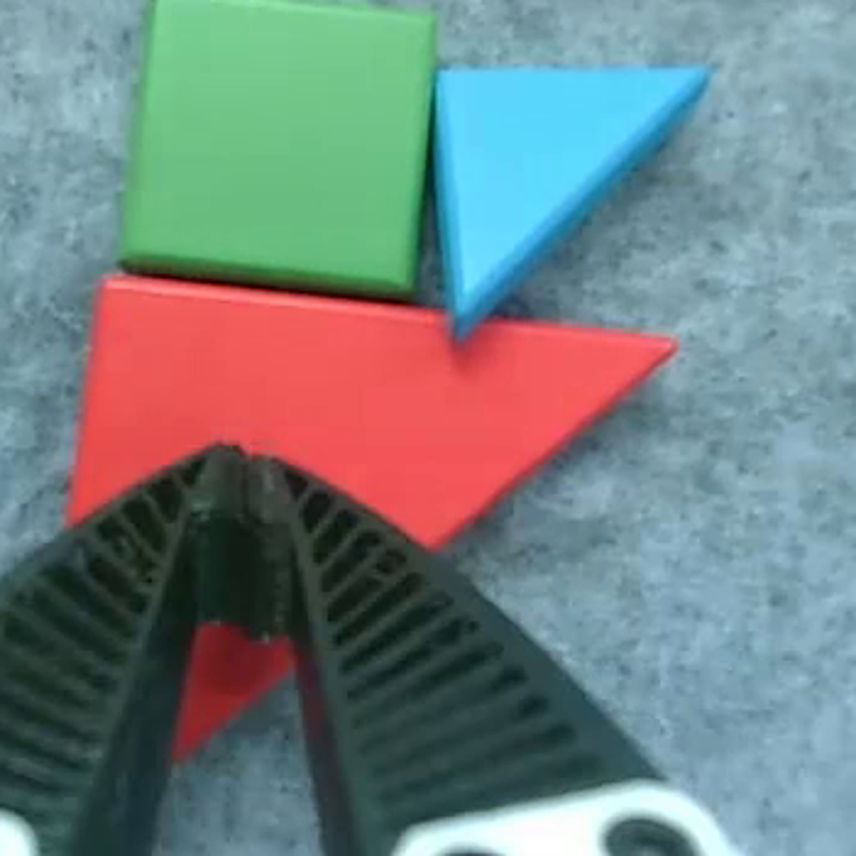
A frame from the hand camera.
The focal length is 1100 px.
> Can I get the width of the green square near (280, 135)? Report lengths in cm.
Looks like 3.4 cm.
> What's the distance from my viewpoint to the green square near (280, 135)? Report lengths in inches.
Estimated at 5.1 in.
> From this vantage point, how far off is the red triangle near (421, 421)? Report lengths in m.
0.126 m.
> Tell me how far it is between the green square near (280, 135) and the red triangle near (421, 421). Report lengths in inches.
I get 1.5 in.
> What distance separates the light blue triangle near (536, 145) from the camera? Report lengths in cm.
About 12.8 cm from the camera.
